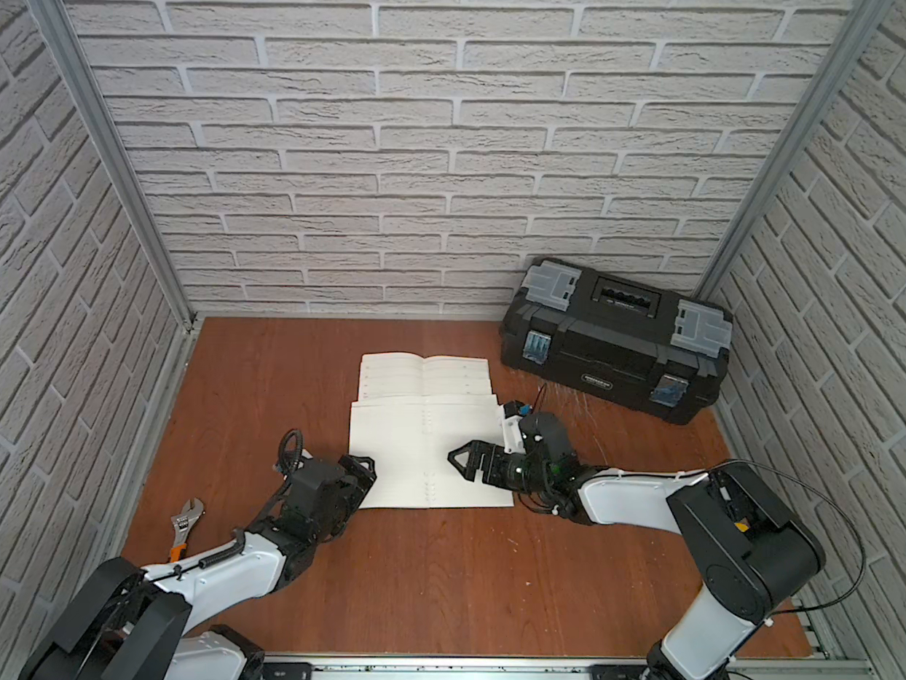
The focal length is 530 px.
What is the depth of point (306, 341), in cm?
120.2
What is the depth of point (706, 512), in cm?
49.9
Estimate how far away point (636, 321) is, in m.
0.993
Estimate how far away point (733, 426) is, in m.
1.108
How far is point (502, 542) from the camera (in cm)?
90.1
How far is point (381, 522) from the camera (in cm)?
92.0
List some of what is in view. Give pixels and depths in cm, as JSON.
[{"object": "black grey toolbox", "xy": [650, 351], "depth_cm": 94.9}]
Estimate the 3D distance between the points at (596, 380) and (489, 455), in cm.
33.5
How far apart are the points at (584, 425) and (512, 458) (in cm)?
27.7
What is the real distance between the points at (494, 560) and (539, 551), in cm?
7.9
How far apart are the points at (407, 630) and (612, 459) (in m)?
0.486
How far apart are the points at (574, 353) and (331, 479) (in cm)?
55.2
